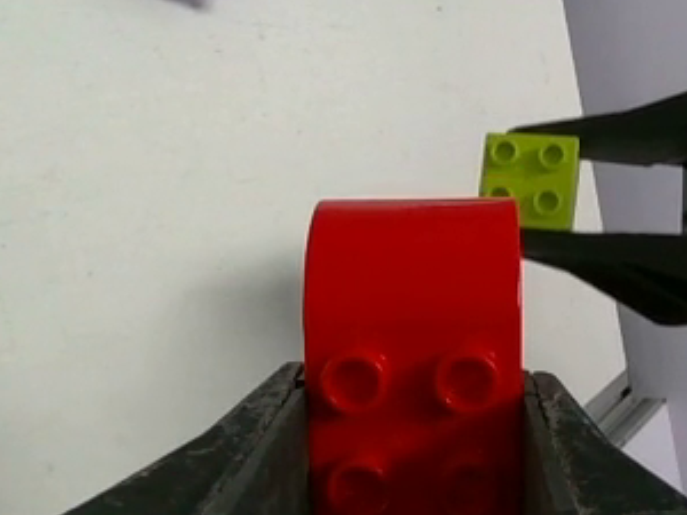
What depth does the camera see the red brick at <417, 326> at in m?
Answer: around 0.131 metres
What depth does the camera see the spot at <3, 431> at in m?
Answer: around 0.320 metres
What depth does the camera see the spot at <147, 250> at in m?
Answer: around 0.374 metres
